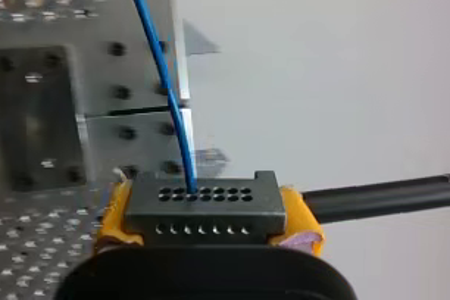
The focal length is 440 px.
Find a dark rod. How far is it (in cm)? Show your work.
Pixel: (366, 200)
Opposite edges: (405, 181), (409, 211)
Span in the image = √((409 - 405)² + (211 - 181)²) = 30 px
Real span ≈ 2.8 cm
Depth = focal length × real span / span in the image = 440 × 2.8 / 30 = 41.1 cm
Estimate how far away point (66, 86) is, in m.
0.305
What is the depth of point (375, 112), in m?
0.382
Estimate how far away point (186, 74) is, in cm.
32.7
